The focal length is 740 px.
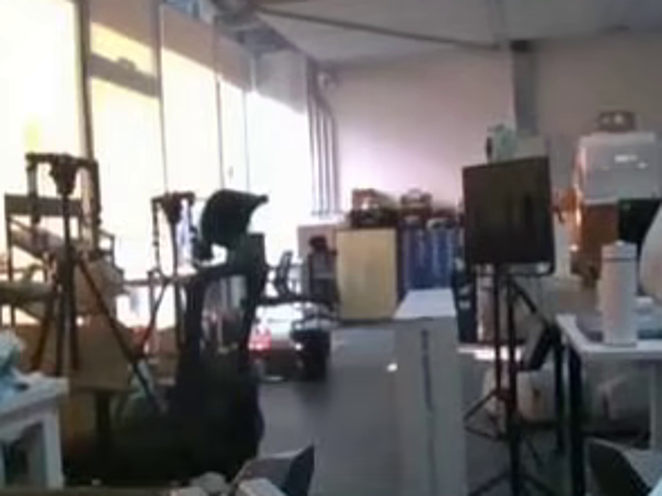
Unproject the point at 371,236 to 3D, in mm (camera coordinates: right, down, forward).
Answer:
(492, -121, 8605)

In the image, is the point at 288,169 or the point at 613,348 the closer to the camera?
the point at 613,348

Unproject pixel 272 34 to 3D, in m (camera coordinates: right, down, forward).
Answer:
(-0.624, -2.390, 8.600)

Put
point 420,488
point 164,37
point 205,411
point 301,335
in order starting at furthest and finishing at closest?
point 164,37 > point 301,335 > point 205,411 > point 420,488

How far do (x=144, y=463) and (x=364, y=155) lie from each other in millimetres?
6837

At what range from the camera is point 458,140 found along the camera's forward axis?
27.448ft

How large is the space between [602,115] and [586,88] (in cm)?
54.2

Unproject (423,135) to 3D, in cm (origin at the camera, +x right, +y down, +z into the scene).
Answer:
(107.2, -127.2, 845.9)

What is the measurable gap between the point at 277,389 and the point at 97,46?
3433 millimetres

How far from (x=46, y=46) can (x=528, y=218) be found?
16.187 feet

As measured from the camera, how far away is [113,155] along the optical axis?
668.3 centimetres

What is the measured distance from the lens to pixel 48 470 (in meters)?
1.40

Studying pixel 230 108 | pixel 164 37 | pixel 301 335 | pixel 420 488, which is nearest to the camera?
pixel 420 488

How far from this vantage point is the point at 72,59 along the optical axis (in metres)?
6.31

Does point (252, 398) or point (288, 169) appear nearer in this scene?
point (252, 398)

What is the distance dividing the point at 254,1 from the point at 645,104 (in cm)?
422.5

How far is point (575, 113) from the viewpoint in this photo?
7991mm

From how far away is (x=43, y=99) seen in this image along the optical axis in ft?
19.58

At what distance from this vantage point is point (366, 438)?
371.5 cm

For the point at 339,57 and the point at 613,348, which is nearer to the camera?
the point at 613,348

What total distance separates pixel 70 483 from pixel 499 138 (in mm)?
2816

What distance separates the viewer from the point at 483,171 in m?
2.34

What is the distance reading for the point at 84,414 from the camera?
2.12 meters
